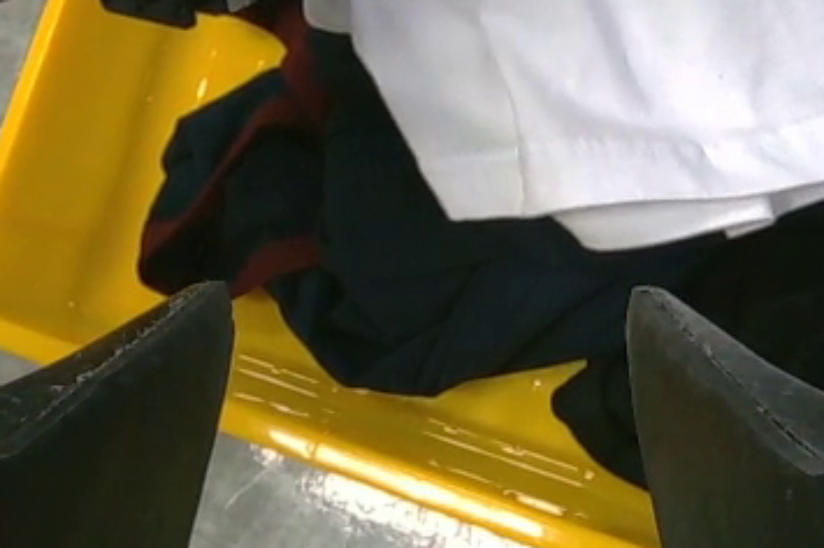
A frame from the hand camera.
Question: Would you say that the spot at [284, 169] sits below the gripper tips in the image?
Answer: no

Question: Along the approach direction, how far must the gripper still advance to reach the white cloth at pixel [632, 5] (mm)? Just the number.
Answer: 138

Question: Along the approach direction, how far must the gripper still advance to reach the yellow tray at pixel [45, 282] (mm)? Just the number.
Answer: 147

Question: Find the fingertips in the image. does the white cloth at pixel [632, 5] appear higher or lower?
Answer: higher

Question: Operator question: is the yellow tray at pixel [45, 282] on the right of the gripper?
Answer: no

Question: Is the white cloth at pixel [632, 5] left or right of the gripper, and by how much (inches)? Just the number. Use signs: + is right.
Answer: 2.2

